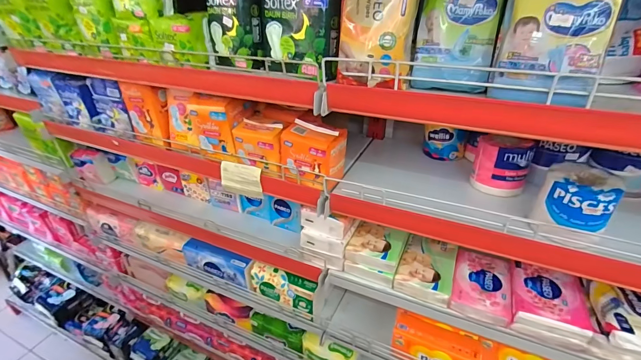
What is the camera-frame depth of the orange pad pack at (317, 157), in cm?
64.1
